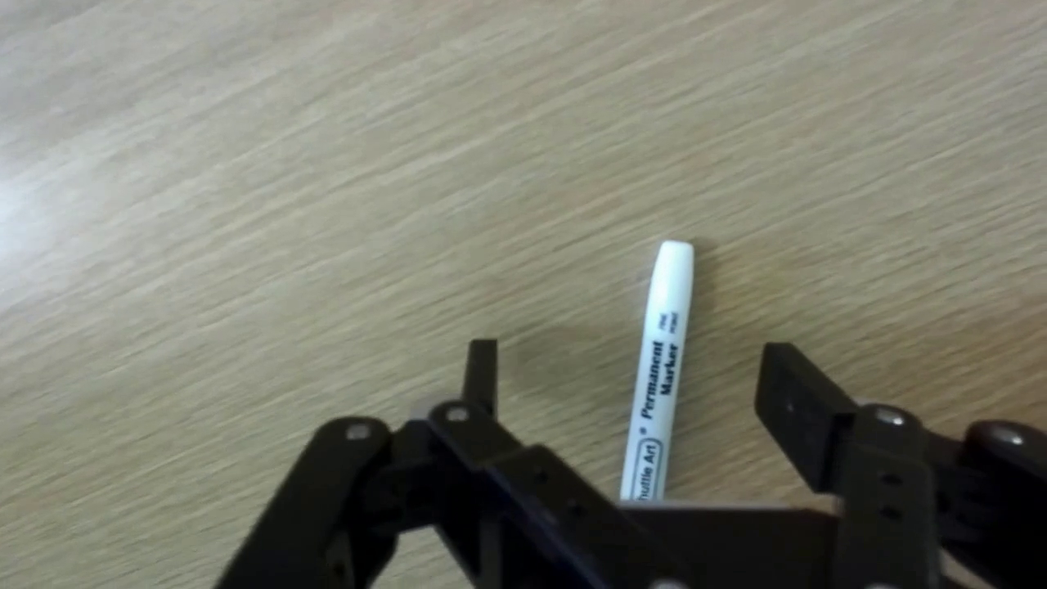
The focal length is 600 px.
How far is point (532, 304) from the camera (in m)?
0.173
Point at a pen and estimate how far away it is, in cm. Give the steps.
Position in the image: (659, 373)
Edges: (638, 369), (680, 375)
Apparent span = sqrt((680 - 638)^2 + (375 - 369)^2) = 42 px
Real span: about 1.2 cm
Distance = focal length * real span / apparent span = 600 * 1.2 / 42 = 17.1 cm
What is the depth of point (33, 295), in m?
0.172
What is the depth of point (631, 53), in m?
0.157
